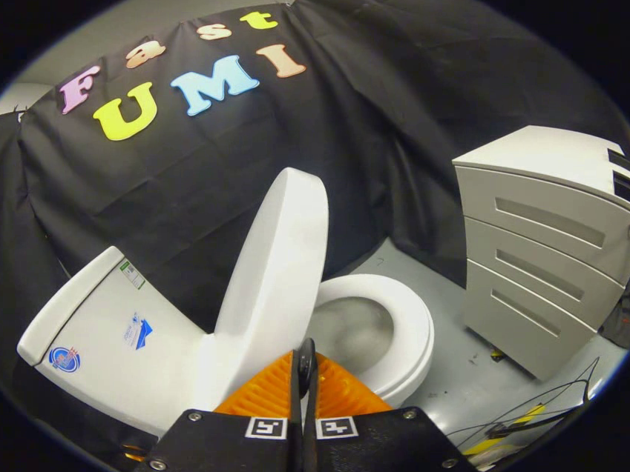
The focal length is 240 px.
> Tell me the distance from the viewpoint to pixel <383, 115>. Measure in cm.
Estimated at 101.3 cm.
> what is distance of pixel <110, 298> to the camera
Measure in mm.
The camera is 277 mm from pixel <110, 298>.
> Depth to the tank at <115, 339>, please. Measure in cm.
Close to 23.5 cm.
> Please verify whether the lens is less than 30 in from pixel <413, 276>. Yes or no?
no
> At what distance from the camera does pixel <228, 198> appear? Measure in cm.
About 101.7 cm from the camera.
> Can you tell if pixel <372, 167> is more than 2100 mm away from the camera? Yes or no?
no
